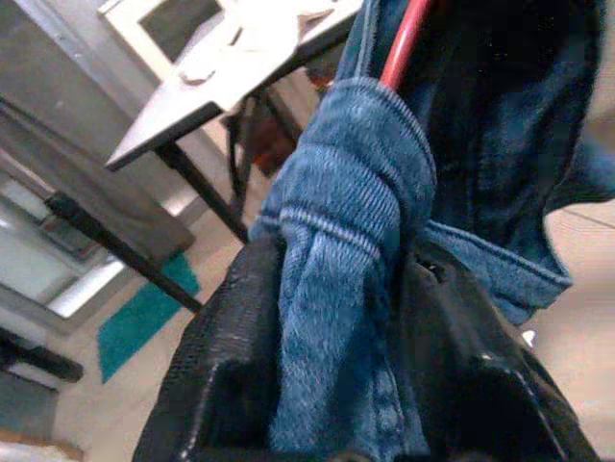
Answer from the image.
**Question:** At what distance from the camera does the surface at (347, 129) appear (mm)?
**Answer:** About 82 mm

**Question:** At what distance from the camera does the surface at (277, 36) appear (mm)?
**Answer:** About 505 mm

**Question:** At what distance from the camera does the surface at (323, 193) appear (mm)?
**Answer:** About 76 mm

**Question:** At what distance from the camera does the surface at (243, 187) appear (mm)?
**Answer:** About 882 mm

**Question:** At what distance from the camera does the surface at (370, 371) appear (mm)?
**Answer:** About 79 mm

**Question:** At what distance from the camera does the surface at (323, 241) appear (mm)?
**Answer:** About 73 mm

